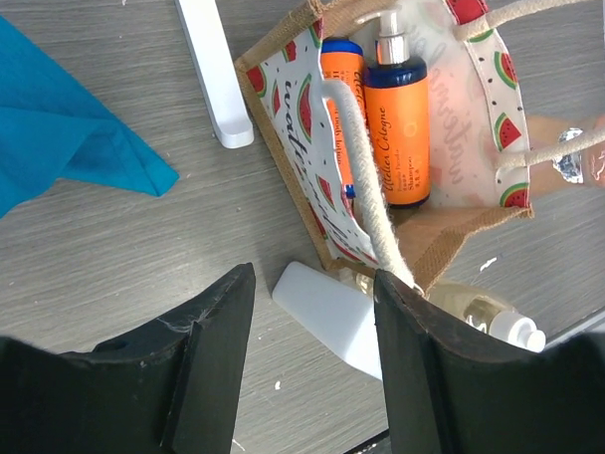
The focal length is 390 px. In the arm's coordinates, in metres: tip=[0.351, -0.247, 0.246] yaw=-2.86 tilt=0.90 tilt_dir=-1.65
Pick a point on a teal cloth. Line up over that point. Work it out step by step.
Teal cloth: at (58, 133)
Where the gripper would land: (211, 232)
Gap right in the picture ~ -0.114 m
Gap up in the picture ~ 0.076 m
Picture right, in the arm's axes = (cos(yaw), sin(yaw)) = (cos(-2.86), sin(-2.86)) = (-0.961, -0.278)
Picture up, in the arm's axes = (-sin(yaw), cos(yaw)) = (0.278, -0.961)
Move = gap right * picture right + gap up * picture up = -0.114 * (-0.961, -0.278) + 0.076 * (0.278, -0.961) = (0.131, -0.041) m
Goal = tip + move = (0.351, -0.247) + (0.131, -0.041) = (0.482, -0.288) m
Length of the move = sqrt(0.131**2 + (-0.041)**2) = 0.137 m
Lined up to begin with (within 0.02 m)? 0.137 >= 0.02, so no
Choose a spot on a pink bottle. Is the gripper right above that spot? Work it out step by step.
Pink bottle: at (600, 165)
Where the gripper would land: (211, 232)
Gap right in the picture ~ 0.296 m
Gap up in the picture ~ 0.063 m
Picture right, in the arm's axes = (cos(yaw), sin(yaw)) = (cos(-2.86), sin(-2.86)) = (-0.961, -0.278)
Picture up, in the arm's axes = (-sin(yaw), cos(yaw)) = (0.278, -0.961)
Move = gap right * picture right + gap up * picture up = 0.296 * (-0.961, -0.278) + 0.063 * (0.278, -0.961) = (-0.267, -0.143) m
Goal = tip + move = (0.351, -0.247) + (-0.267, -0.143) = (0.084, -0.390) m
Length of the move = sqrt((-0.267)**2 + (-0.143)**2) = 0.303 m
Lined up (within 0.02 m)? 0.303 >= 0.02, so no
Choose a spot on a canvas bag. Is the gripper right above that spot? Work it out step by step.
Canvas bag: at (483, 157)
Where the gripper would land: (211, 232)
Gap right in the picture ~ 0.214 m
Gap up in the picture ~ 0.069 m
Picture right, in the arm's axes = (cos(yaw), sin(yaw)) = (cos(-2.86), sin(-2.86)) = (-0.961, -0.278)
Picture up, in the arm's axes = (-sin(yaw), cos(yaw)) = (0.278, -0.961)
Move = gap right * picture right + gap up * picture up = 0.214 * (-0.961, -0.278) + 0.069 * (0.278, -0.961) = (-0.186, -0.126) m
Goal = tip + move = (0.351, -0.247) + (-0.186, -0.126) = (0.165, -0.373) m
Length of the move = sqrt((-0.186)**2 + (-0.126)**2) = 0.225 m
Lined up (within 0.02 m)? 0.225 >= 0.02, so no
